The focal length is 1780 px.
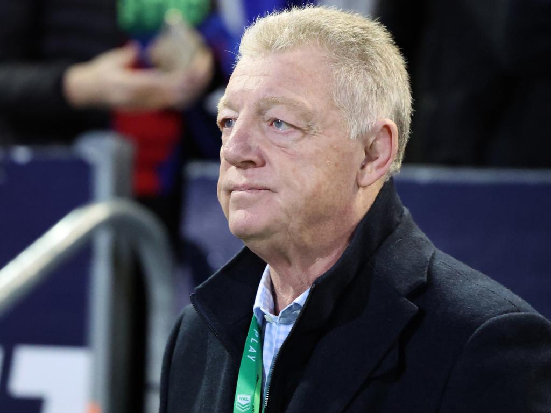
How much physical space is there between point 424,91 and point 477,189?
910 mm

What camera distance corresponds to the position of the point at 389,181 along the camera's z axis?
3.51m

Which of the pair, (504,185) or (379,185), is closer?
(379,185)

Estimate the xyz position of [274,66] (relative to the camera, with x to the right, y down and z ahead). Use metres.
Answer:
(0.00, -0.26, 3.25)

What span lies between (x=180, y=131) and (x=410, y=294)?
4112 millimetres

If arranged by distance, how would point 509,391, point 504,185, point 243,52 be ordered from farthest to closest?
point 504,185 → point 243,52 → point 509,391

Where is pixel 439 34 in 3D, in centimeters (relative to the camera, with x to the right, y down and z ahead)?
(65, -68, 705)

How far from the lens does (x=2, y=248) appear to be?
705 centimetres

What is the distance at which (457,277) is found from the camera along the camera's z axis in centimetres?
327

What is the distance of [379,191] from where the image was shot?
11.5ft

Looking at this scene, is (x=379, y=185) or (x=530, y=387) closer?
(x=530, y=387)

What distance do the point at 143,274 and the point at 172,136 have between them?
0.58m

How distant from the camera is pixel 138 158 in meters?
7.27

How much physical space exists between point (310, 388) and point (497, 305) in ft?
1.19

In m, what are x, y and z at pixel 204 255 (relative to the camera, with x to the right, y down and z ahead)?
(-0.27, 0.19, 6.85)

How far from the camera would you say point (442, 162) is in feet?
22.7

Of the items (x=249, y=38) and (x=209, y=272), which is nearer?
(x=249, y=38)

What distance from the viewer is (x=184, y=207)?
7.03 meters

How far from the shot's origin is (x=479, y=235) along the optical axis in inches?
248

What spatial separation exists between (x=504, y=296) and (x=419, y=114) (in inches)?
159

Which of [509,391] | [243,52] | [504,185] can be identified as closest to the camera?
[509,391]

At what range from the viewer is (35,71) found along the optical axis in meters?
7.35

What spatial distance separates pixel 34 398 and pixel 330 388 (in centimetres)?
365
